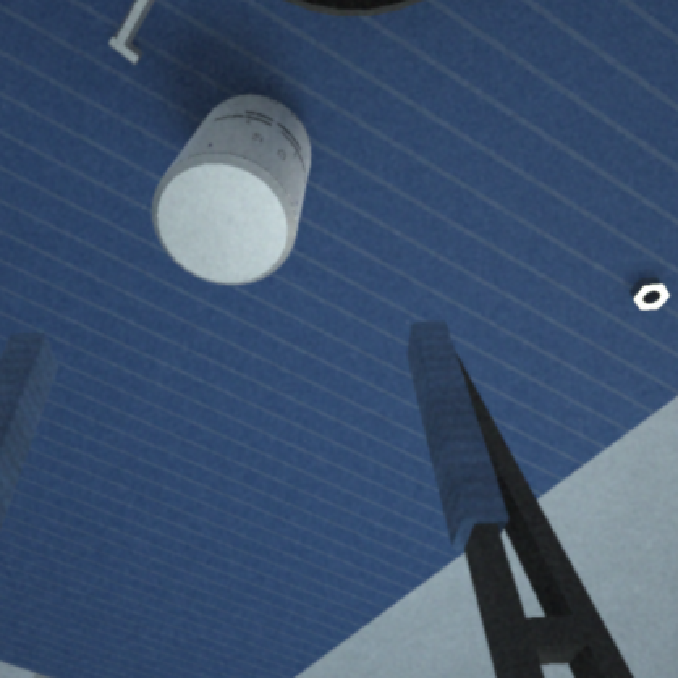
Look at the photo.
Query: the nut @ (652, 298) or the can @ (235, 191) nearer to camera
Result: can
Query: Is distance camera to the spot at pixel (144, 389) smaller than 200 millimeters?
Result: nope
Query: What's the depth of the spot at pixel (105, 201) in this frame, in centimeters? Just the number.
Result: 39.9
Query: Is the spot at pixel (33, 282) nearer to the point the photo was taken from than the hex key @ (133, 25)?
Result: nope
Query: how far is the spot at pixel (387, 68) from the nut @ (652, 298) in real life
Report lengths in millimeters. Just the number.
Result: 249
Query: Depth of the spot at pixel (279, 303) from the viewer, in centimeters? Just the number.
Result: 44.8
